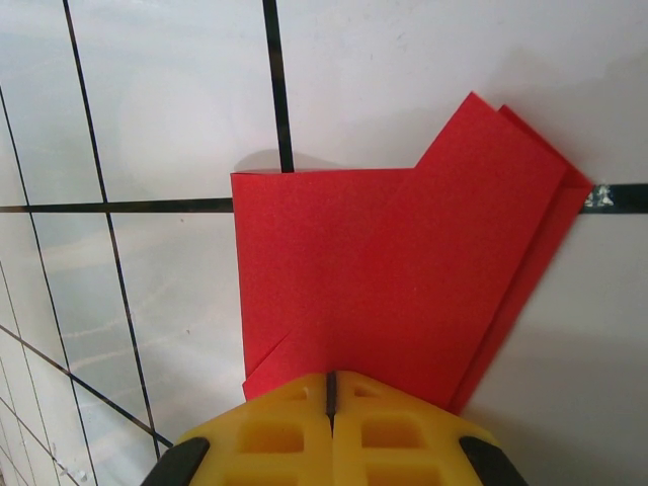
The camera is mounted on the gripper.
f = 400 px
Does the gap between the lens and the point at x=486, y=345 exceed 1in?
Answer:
yep
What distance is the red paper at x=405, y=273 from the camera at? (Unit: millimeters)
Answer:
About 75mm.
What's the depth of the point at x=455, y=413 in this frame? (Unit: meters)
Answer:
Somewhere near 0.077m.
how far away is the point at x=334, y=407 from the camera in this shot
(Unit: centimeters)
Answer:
About 7.2cm.
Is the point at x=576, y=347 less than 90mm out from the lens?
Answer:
yep
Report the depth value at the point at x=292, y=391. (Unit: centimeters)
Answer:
8.0cm, roughly.
